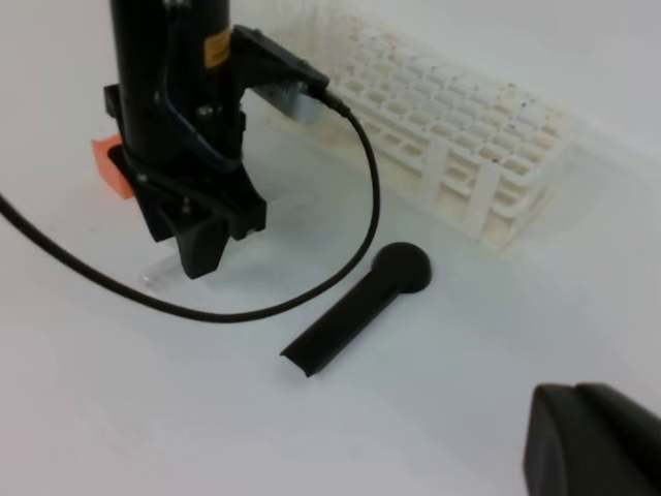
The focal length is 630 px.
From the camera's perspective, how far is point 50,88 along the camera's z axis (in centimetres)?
57.4

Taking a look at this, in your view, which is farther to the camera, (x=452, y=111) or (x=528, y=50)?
(x=528, y=50)

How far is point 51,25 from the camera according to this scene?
0.645m

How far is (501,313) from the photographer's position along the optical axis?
1.426ft

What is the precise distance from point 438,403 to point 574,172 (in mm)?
270

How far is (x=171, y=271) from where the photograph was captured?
17.12 inches

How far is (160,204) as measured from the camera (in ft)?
1.183

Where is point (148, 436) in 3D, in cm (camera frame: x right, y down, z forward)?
(-9.6, 9.5, 35.5)

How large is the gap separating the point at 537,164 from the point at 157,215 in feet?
0.821

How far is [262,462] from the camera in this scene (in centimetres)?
35.0

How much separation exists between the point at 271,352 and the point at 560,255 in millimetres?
235

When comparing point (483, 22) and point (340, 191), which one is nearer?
point (340, 191)

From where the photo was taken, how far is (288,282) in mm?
433

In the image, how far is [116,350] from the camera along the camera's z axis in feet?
1.275

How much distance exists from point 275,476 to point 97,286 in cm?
17.9

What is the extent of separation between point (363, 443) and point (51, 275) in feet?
0.777

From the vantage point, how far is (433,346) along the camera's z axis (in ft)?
1.346

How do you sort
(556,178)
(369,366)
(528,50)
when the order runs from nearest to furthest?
(369,366) < (556,178) < (528,50)

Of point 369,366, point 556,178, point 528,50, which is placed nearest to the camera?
point 369,366

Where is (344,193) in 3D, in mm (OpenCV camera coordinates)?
(20, -58, 497)

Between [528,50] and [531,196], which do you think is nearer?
[531,196]

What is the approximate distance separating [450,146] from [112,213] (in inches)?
9.95

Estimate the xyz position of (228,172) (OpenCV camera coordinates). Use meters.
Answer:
(-0.051, -0.053, 0.351)
